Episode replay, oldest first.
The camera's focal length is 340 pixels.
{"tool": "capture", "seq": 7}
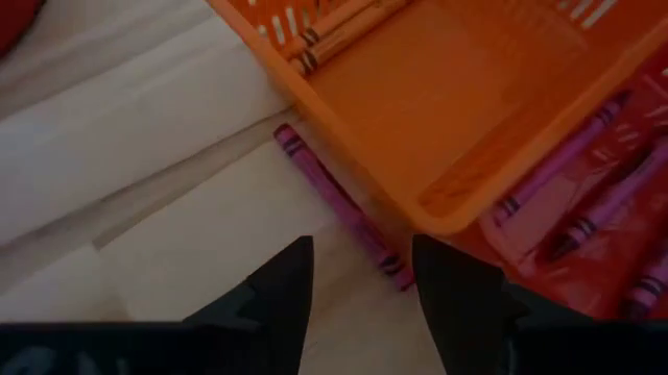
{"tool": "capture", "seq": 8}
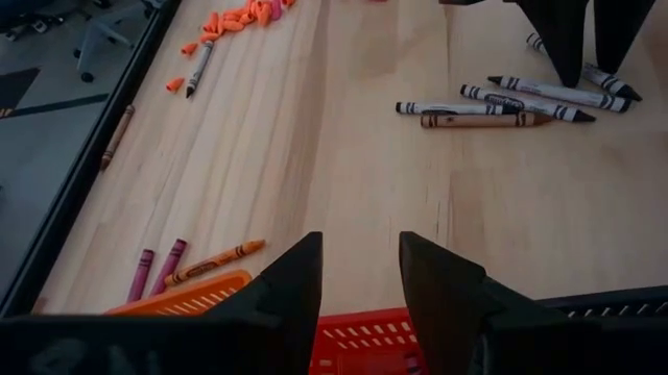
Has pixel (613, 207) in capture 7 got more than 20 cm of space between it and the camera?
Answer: Nope.
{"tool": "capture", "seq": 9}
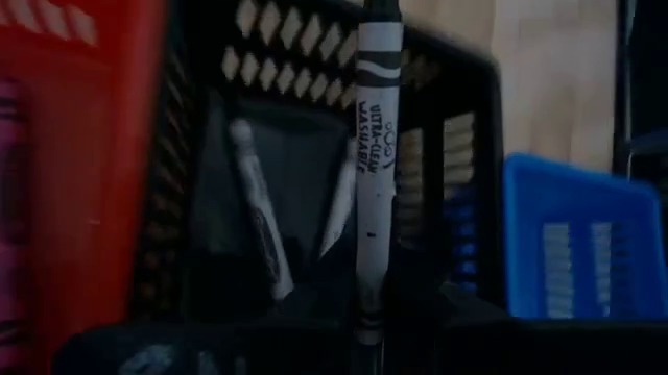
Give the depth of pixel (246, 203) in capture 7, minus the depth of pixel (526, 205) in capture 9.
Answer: -5.4 cm.
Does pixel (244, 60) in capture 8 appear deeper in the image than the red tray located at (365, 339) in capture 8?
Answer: Yep.
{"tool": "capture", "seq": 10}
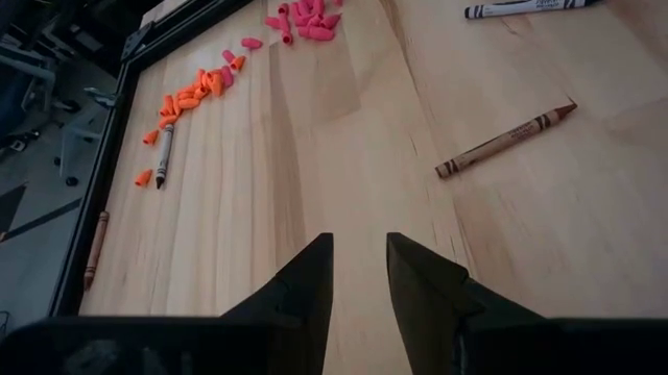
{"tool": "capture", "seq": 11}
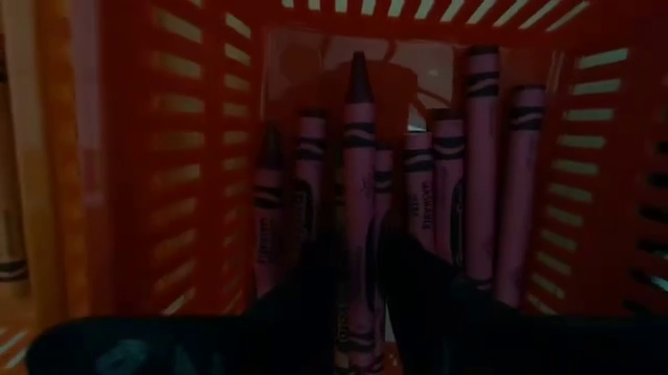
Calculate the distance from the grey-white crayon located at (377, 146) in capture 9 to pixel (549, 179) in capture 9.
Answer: 10.6 cm.
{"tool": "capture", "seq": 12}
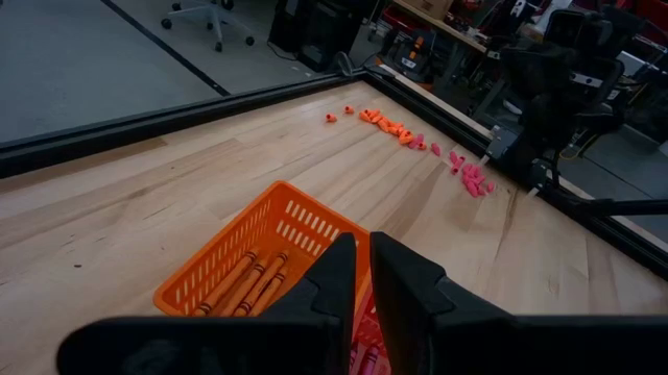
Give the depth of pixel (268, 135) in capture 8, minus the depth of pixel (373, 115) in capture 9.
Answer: 26.2 cm.
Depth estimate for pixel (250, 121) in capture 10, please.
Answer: 35.2 cm.
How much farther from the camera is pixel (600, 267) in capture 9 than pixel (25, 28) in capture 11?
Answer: 9.4 cm.
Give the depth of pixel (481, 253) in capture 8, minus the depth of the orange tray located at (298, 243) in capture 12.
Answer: -10.9 cm.
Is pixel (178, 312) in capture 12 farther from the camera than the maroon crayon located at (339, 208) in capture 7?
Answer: Yep.
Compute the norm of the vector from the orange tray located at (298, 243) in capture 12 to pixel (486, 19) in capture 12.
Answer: 287.9 cm.
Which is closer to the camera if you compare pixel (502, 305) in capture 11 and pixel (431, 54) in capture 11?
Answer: Pixel (502, 305) in capture 11.
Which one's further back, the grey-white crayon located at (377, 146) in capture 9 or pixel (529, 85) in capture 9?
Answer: Pixel (529, 85) in capture 9.
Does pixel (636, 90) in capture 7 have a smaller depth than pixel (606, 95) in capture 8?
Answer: Yep.
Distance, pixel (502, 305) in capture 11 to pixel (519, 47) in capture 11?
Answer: 9.3 cm.
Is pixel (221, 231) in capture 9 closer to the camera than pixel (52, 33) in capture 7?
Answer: Yep.
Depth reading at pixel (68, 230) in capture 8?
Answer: 35.8 cm.
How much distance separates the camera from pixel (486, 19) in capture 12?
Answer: 256.8 cm.
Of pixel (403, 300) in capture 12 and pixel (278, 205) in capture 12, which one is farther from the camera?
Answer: Pixel (278, 205) in capture 12.
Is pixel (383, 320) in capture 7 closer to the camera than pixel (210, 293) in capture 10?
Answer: Yep.
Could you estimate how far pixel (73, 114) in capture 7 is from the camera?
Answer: 14.2 cm.
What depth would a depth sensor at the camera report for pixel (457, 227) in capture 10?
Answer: 21.2 cm.
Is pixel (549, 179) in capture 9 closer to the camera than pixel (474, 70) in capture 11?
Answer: Nope.
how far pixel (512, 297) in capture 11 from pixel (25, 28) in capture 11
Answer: 16.5 cm.
